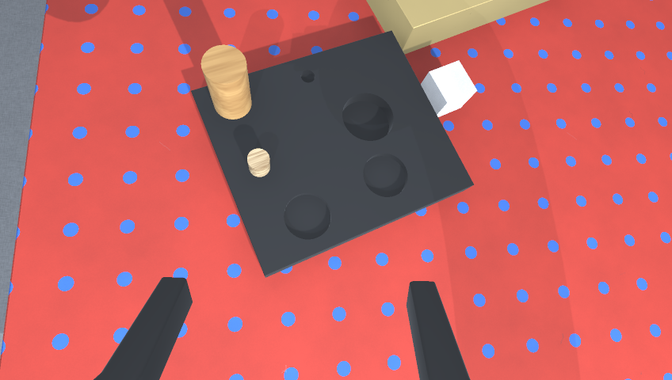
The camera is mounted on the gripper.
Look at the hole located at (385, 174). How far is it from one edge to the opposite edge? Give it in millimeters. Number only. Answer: 35
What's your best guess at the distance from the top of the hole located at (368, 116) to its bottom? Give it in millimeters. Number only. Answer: 13
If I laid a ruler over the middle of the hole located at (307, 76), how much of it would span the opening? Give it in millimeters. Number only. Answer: 11
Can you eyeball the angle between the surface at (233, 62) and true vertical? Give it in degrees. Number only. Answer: 90
